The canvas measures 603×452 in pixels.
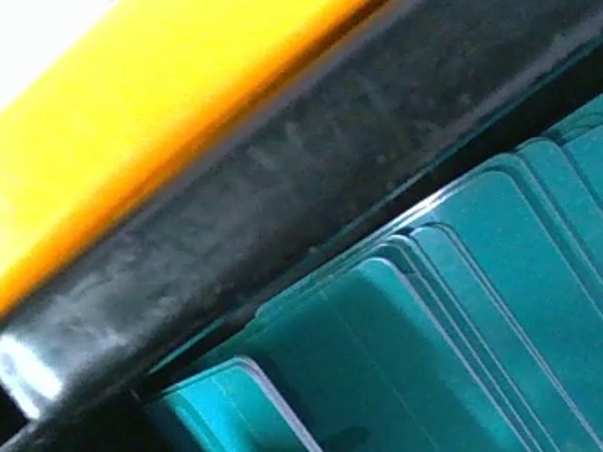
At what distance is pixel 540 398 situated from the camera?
0.104 m

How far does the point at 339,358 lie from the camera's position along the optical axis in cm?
10.9

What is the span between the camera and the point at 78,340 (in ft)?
0.166

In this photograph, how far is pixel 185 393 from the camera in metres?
0.111

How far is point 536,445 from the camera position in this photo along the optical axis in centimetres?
10.5

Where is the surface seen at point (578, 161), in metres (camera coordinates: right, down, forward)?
(0.039, -0.009, 0.100)

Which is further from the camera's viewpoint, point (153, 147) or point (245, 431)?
point (245, 431)

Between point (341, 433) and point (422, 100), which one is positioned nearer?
point (422, 100)

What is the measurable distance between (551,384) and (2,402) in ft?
0.261

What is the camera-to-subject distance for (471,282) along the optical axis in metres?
0.104

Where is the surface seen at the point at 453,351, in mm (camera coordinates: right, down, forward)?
(23, 19, 106)

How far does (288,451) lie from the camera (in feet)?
0.362

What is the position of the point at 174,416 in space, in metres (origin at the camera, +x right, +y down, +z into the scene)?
(-0.020, 0.031, 0.113)

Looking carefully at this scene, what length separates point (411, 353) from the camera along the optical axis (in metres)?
0.107

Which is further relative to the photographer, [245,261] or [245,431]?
[245,431]

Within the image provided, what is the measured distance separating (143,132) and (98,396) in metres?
0.019

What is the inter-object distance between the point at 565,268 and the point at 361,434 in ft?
0.132

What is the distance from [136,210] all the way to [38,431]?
0.018 meters

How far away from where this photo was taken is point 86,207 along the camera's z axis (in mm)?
51

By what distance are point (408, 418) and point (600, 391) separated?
2.9 cm
